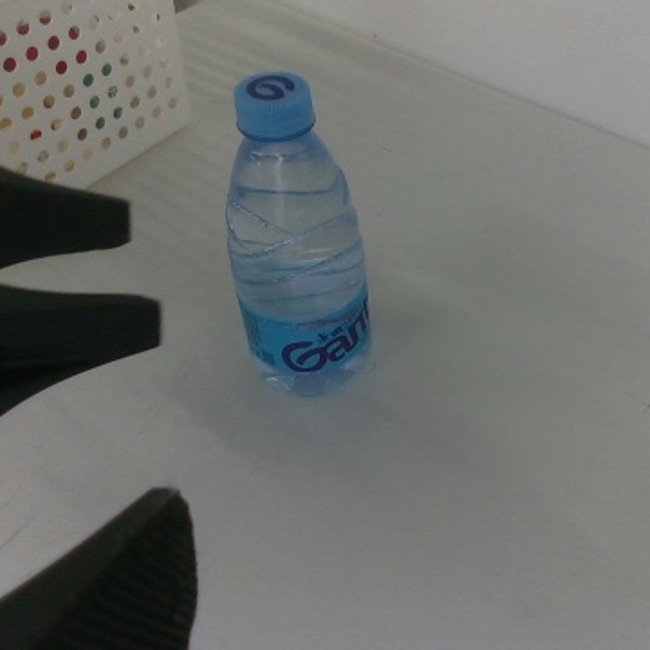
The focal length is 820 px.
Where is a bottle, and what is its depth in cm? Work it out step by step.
Location: (298, 255)
Edge pixels: (227, 243), (357, 217)
Span in pixels = √((357 − 227)² + (243 − 217)²) = 133 px
Actual span ≈ 5.9 cm
Distance = focal length × actual span ÷ span in pixels = 820 × 5.9 ÷ 133 = 36.4 cm
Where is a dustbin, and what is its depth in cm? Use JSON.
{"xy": [20, 82], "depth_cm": 47.6}
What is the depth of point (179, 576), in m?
0.11
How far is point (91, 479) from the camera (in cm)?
39.4
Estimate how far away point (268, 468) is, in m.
0.40
